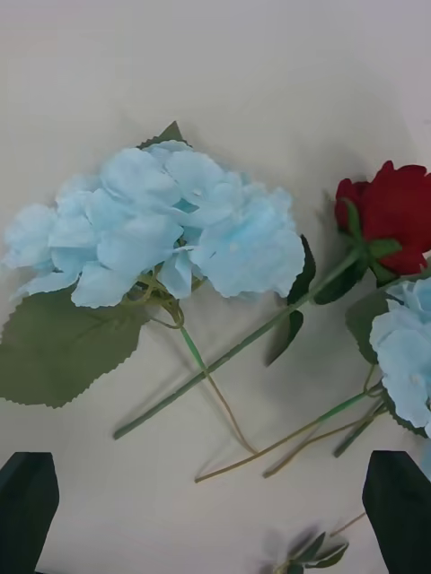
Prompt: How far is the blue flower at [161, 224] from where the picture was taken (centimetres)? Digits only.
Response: 15.0

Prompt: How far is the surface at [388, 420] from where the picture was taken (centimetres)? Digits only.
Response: 41.7

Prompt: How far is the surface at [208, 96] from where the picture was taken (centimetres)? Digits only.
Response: 22.1

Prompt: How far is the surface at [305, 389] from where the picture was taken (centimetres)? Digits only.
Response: 34.8

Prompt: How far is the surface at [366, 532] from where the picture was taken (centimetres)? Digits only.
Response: 50.1

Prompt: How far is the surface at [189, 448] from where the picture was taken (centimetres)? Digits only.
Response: 32.3

